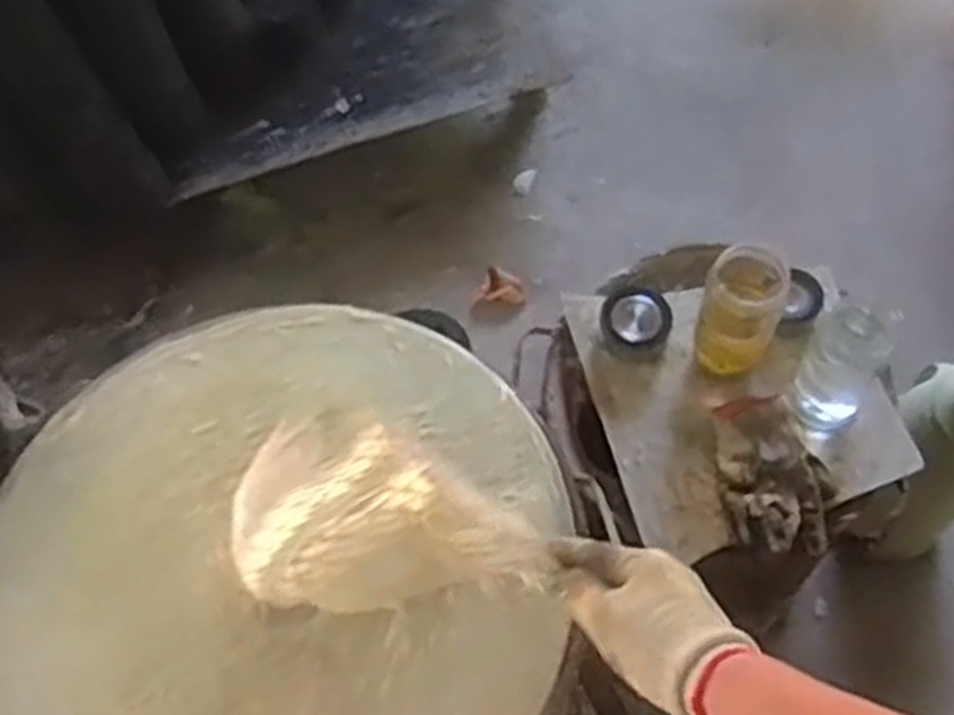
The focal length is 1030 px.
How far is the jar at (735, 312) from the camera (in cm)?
100.2
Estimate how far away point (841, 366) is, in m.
0.97
